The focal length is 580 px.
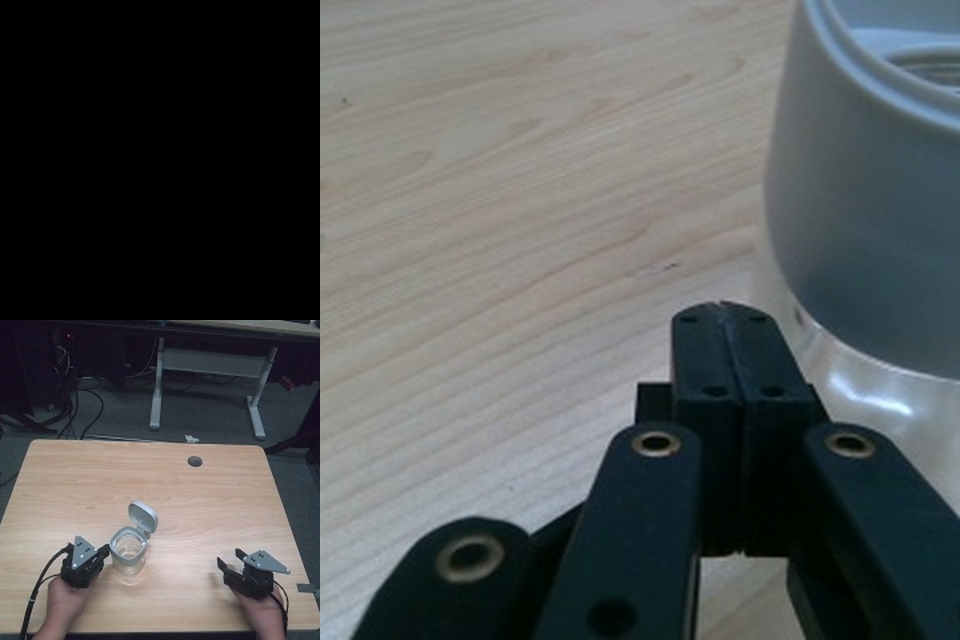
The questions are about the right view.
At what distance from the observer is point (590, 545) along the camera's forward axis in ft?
0.186

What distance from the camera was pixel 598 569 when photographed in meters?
0.054

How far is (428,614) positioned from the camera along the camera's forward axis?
2.00 inches

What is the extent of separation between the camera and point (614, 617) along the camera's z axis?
0.050 metres

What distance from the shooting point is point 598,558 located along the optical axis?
0.055m

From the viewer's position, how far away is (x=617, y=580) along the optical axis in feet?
0.172

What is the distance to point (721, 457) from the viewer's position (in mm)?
82
